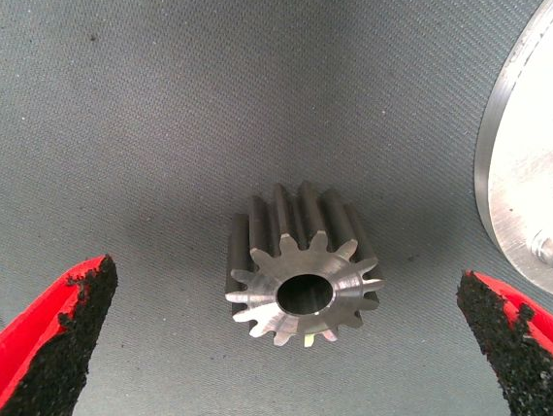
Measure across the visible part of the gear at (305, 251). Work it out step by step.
Real size ~ 4.3 cm
Edge pixels: (303, 335), (308, 183)
Size in pixels = sqrt((308 - 303)**2 + (335 - 183)**2) = 152 px
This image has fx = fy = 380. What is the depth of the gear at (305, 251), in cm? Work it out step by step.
Depth = focal length * real size / size in pixels = 380 * 4.3 / 152 = 10.8 cm
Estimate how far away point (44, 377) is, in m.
0.064
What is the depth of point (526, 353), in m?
0.072
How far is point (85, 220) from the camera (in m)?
0.114
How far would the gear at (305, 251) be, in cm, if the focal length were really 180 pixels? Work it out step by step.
Depth = focal length * real size / size in pixels = 180 * 4.3 / 152 = 5.1 cm
